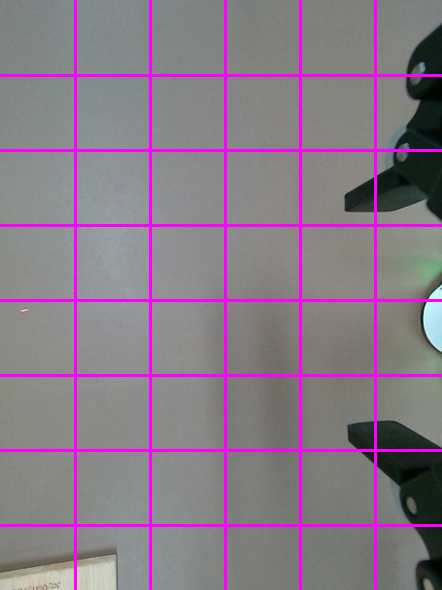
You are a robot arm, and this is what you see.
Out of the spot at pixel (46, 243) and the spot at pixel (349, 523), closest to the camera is the spot at pixel (46, 243).
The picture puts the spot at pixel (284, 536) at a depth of 0.65 metres.
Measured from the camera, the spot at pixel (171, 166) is 0.62 metres away.
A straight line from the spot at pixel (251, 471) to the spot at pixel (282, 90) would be 0.70 metres long.
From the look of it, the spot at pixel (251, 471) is 0.64 metres from the camera.
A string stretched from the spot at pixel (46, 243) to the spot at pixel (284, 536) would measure 0.67 metres.
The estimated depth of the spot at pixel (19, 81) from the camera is 0.58 metres.
